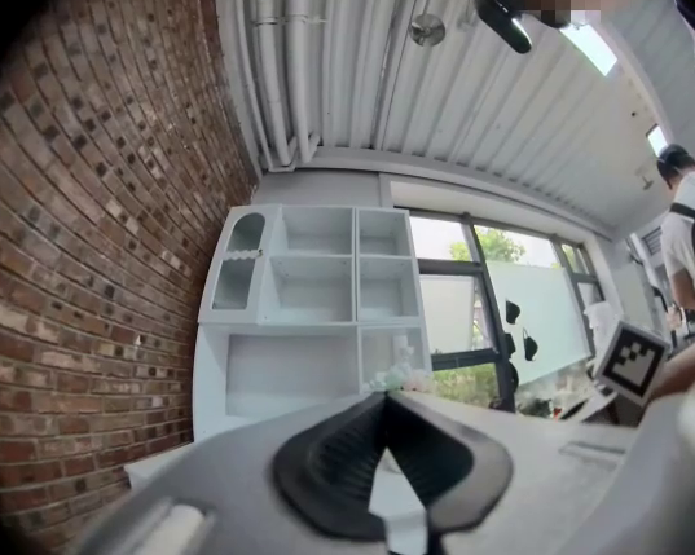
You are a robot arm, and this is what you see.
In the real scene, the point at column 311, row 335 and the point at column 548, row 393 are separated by 217.9 centimetres, point to point.
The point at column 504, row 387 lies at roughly 106.8 centimetres from the camera.
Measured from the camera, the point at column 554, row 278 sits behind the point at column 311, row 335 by 57.4 centimetres.
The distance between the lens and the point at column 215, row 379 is 76.0 centimetres.
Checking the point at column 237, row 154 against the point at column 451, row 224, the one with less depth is the point at column 237, row 154.
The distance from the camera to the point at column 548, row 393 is 104.7 centimetres.
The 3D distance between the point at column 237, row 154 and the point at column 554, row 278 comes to 329.0 centimetres.
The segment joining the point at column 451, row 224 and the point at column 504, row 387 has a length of 158.9 centimetres.
